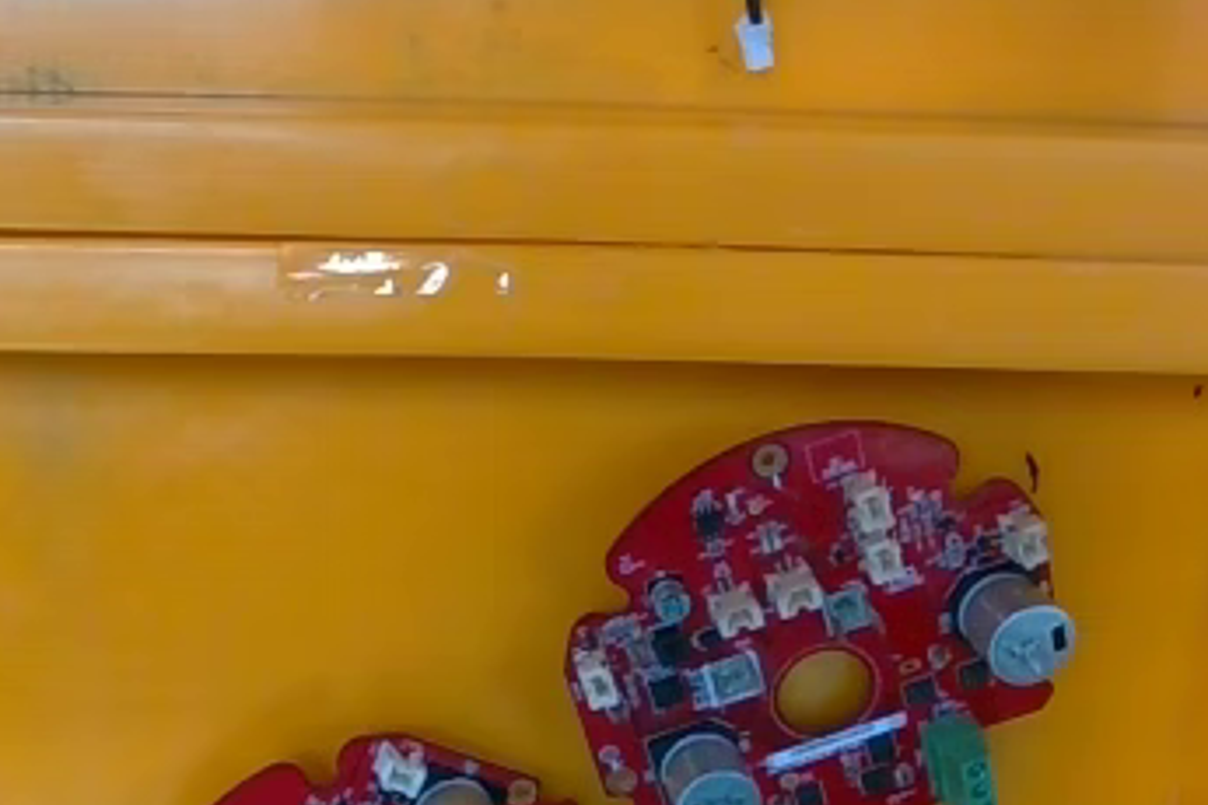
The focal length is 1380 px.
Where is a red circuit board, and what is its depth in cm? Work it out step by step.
Position in the image: (744, 568)
Endpoints: (583, 717), (1043, 557)
Span in the image = sqrt((1043 - 583)^2 + (717 - 557)^2) = 487 px
True span: about 8.8 cm
Distance from the camera = focal length * true span / span in the image = 1380 * 8.8 / 487 = 24.9 cm
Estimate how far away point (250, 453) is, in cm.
25.4
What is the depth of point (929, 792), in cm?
27.4
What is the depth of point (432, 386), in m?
0.252
